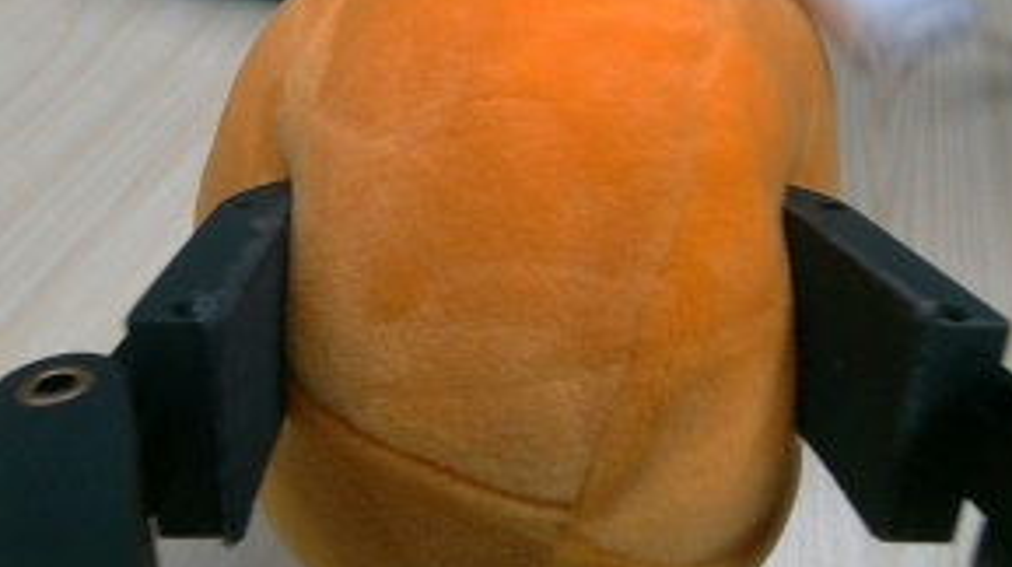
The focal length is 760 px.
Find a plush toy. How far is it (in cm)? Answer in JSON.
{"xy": [534, 99], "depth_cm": 7.4}
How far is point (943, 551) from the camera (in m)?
0.165
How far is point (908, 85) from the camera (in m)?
0.278
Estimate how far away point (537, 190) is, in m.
0.073
